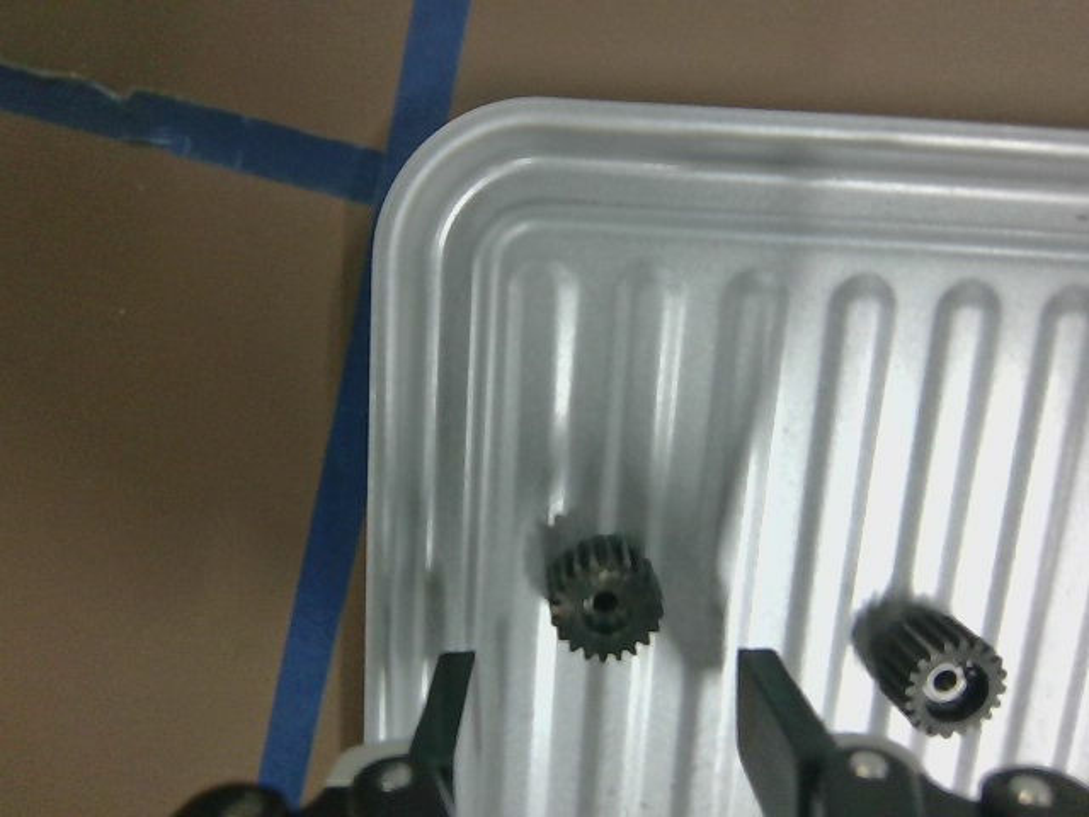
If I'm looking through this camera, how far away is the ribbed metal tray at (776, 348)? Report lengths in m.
around 0.150m
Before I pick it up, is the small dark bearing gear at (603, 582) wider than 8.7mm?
yes
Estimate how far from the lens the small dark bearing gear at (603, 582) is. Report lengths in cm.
around 14.7cm
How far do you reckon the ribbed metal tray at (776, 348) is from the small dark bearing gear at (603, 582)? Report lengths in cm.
around 5.5cm
